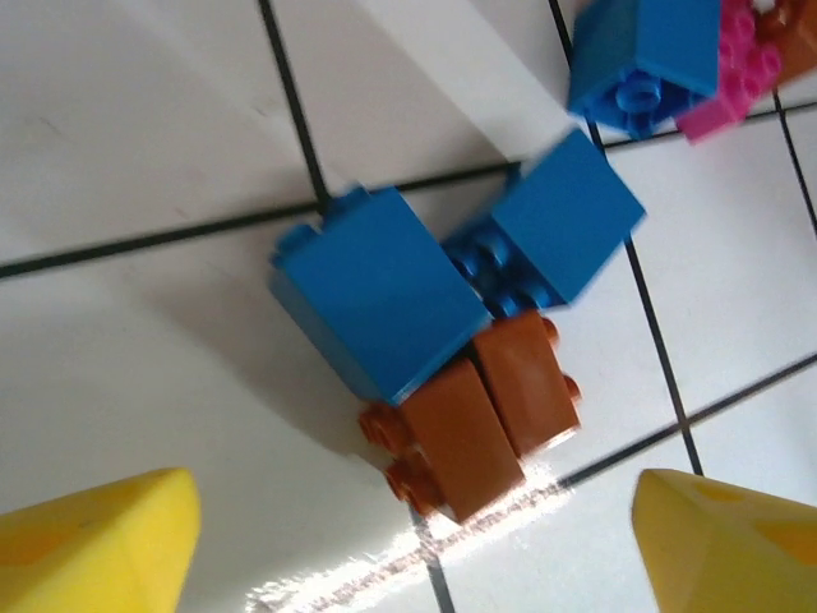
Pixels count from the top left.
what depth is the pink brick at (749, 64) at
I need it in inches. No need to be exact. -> 7
